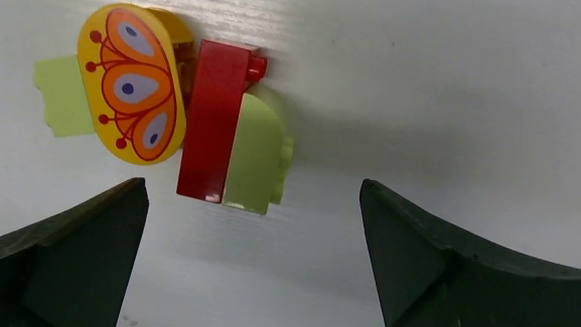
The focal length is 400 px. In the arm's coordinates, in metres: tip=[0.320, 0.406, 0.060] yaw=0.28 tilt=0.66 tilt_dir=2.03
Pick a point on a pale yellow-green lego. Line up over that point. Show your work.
Pale yellow-green lego: at (262, 149)
Spot straight below the gripper: (256, 181)
Error right in the image ~ 0.003 m
Error up in the image ~ 0.014 m
Image right, in the arm's axes = (cos(yaw), sin(yaw)) = (cos(0.28), sin(0.28)) = (0.961, 0.276)
Image up, in the arm's axes = (-sin(yaw), cos(yaw)) = (-0.276, 0.961)
Move = error right * image right + error up * image up = 0.003 * (0.961, 0.276) + 0.014 * (-0.276, 0.961) = (-0.001, 0.014) m
New position = tip + move = (0.320, 0.406) + (-0.001, 0.014) = (0.319, 0.420) m
Length of the move = sqrt((-0.001)**2 + 0.014**2) = 0.014 m
Lined up to begin with (within 0.02 m)? 0.014 < 0.02, so yes
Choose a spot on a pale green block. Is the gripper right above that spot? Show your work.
Pale green block: at (55, 76)
Spot straight below the gripper: (256, 181)
Error right in the image ~ -0.079 m
Error up in the image ~ 0.041 m
Image right, in the arm's axes = (cos(yaw), sin(yaw)) = (cos(0.28), sin(0.28)) = (0.961, 0.276)
Image up, in the arm's axes = (-sin(yaw), cos(yaw)) = (-0.276, 0.961)
Move = error right * image right + error up * image up = -0.079 * (0.961, 0.276) + 0.041 * (-0.276, 0.961) = (-0.087, 0.018) m
New position = tip + move = (0.320, 0.406) + (-0.087, 0.018) = (0.233, 0.424) m
Length of the move = sqrt((-0.087)**2 + 0.018**2) = 0.089 m
Lined up (within 0.02 m)? 0.089 >= 0.02, so no
